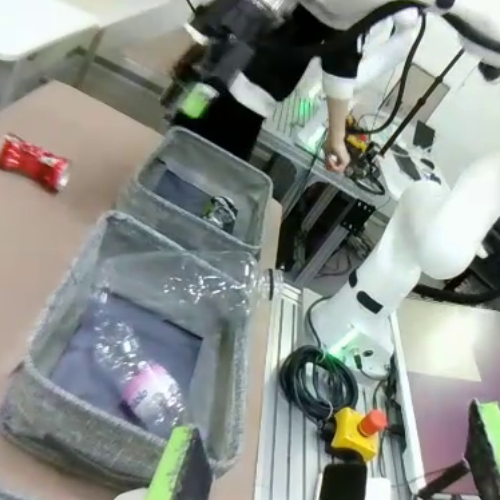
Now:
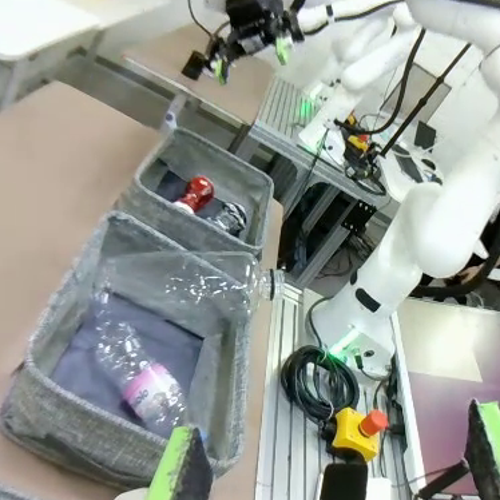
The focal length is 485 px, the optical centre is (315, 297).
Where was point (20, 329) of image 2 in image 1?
[19, 329]
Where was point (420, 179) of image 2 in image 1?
[418, 178]
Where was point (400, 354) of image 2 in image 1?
[399, 354]
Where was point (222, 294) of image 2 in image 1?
[221, 294]
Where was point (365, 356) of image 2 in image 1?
[364, 355]
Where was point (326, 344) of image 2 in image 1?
[326, 344]
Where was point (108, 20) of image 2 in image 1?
[107, 20]
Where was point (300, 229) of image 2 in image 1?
[298, 228]
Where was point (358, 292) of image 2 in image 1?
[360, 294]
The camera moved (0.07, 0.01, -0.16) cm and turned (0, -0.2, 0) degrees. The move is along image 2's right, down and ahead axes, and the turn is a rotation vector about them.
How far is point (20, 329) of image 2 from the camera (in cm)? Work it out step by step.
Same point in image 1: (19, 329)
Lens distortion: too large to triangulate
Estimated depth ≈ 47.9 cm
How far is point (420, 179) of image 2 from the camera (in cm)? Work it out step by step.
Same point in image 1: (418, 178)
Lens distortion: small
Corrected for the turn = (418, 178) rotated by (0, 0.2, 0) degrees = (420, 178)
Disparity in y = 178 − 179 = -1 px, too small to triangulate
Estimated depth ≈ 224.0 cm
